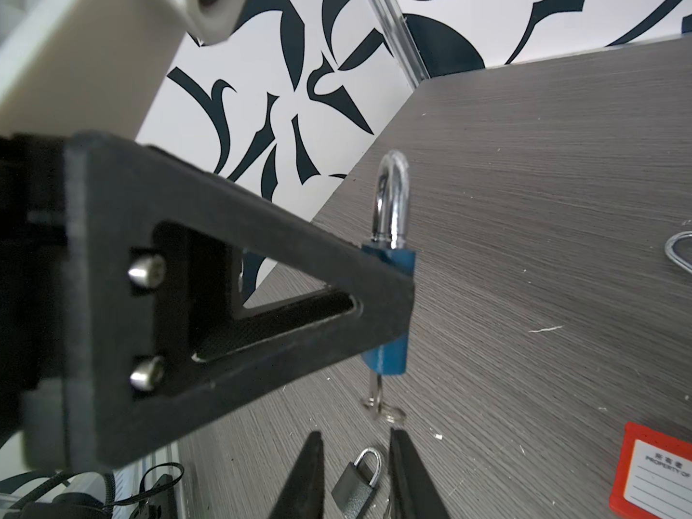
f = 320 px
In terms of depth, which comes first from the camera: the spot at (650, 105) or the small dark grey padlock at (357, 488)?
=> The small dark grey padlock at (357, 488)
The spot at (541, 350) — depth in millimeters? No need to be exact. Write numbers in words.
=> Two hundred forty-five millimetres
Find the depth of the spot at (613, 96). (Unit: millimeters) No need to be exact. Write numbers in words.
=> Three hundred thirty-nine millimetres
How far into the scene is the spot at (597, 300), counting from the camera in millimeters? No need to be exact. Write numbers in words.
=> Two hundred forty-one millimetres
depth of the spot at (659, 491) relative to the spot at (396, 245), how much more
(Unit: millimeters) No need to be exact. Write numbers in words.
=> Sixty-four millimetres
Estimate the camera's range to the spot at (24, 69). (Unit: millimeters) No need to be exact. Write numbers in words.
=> Seventy-four millimetres
